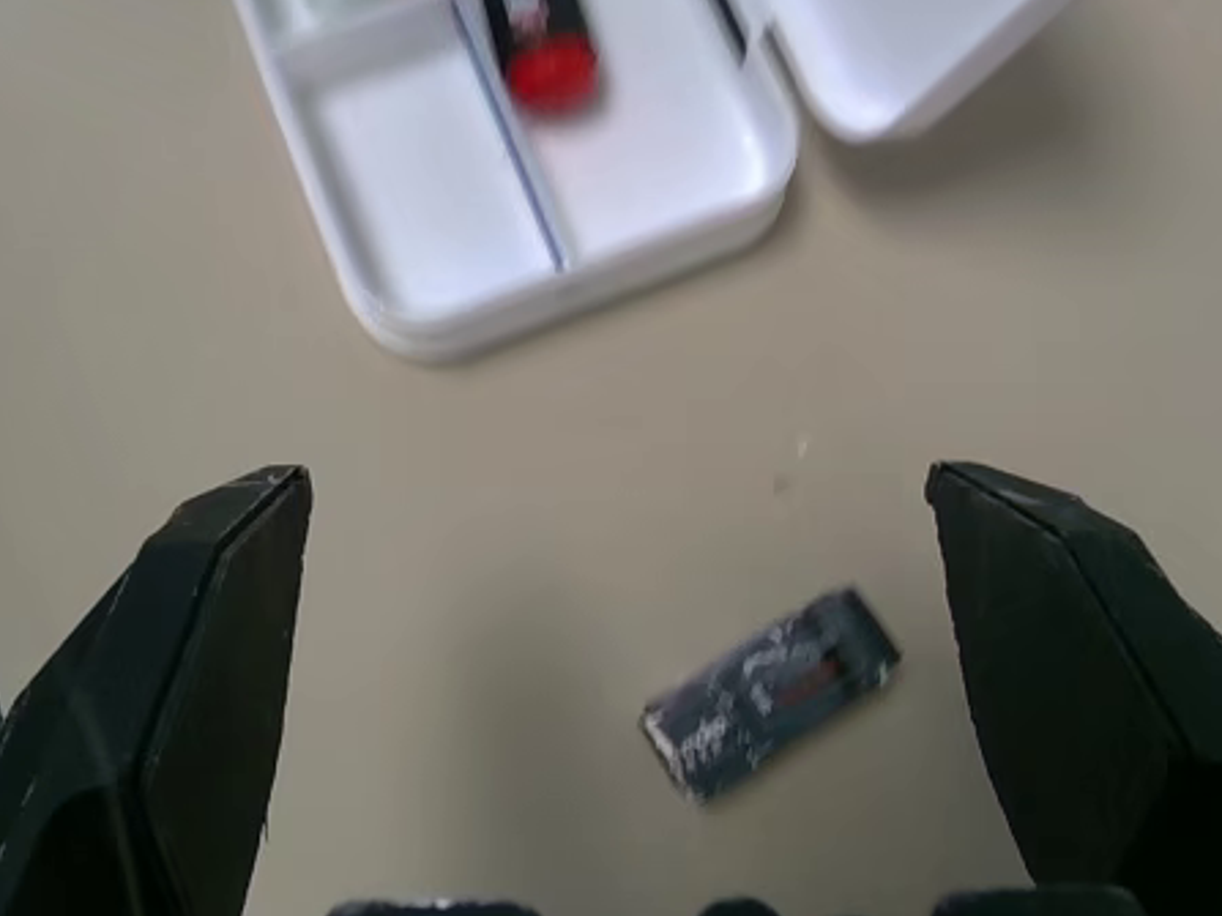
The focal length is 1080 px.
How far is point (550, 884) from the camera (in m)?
0.181
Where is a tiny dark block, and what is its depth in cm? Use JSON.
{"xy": [772, 693], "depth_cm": 17.7}
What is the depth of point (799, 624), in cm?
18.3
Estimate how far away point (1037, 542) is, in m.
0.100
